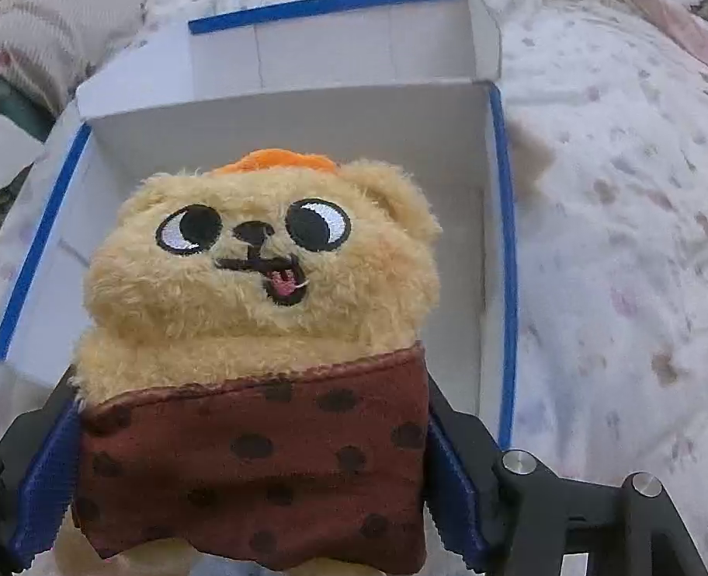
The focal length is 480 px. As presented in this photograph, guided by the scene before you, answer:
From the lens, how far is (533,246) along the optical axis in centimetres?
41.3

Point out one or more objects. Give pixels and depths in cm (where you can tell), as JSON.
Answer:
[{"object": "tan plush bear", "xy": [262, 280], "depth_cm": 9.0}, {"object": "pale patterned quilt", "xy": [680, 288]}]

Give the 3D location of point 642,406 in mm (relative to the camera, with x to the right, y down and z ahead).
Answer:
(221, 91, 304)

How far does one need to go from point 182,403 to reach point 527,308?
0.347 m

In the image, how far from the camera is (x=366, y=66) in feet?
1.619

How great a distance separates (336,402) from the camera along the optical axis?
0.282 feet

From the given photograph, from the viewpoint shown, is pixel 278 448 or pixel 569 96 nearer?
pixel 278 448

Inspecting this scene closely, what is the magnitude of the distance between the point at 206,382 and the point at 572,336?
34.1 centimetres

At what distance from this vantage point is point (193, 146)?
374 mm

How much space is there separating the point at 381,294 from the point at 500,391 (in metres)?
0.157

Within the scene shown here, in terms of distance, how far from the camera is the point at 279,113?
330 millimetres

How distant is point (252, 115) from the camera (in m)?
0.334

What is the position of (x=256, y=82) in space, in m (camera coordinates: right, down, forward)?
(-0.109, -0.244, 0.520)

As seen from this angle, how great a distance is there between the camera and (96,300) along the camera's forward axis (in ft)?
0.291

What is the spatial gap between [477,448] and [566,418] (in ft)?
0.907

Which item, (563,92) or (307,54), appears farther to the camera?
(563,92)

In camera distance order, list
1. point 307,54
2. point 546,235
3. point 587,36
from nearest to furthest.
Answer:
1. point 546,235
2. point 307,54
3. point 587,36

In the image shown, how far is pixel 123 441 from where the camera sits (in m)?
0.080
